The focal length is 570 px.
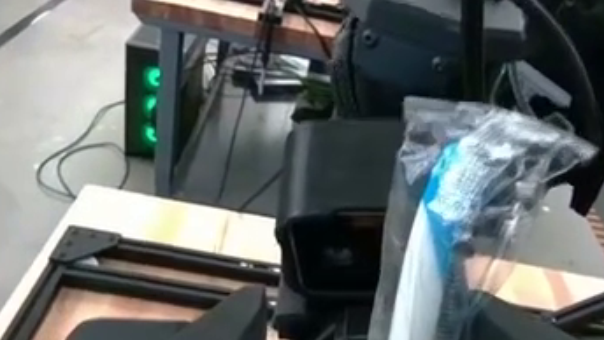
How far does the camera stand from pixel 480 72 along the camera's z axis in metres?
0.187

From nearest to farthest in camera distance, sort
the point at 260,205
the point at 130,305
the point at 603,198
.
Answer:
the point at 130,305, the point at 260,205, the point at 603,198

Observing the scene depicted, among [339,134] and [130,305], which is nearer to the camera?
[339,134]

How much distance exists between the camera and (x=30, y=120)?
100.64 inches

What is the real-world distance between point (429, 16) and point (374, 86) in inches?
1.18

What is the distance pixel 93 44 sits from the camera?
3.384 metres

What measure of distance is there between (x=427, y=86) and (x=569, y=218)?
9.088ft

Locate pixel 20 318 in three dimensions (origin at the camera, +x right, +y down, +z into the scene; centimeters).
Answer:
(-27.1, 14.3, 54.0)

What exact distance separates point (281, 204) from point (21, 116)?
8.921ft

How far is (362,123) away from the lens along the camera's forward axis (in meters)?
0.154

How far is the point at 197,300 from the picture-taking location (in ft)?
2.000

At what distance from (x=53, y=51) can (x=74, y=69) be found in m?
0.226

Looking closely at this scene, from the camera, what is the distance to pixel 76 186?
7.211 feet

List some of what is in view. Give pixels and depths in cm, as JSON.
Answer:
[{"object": "toothbrush", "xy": [429, 256], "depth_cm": 9.4}]

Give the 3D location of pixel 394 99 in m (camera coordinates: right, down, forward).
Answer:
(0.032, -0.024, 0.200)

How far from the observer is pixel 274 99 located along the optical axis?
9.309 ft

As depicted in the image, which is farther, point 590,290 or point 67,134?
point 67,134

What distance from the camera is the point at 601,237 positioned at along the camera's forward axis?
2.580 m
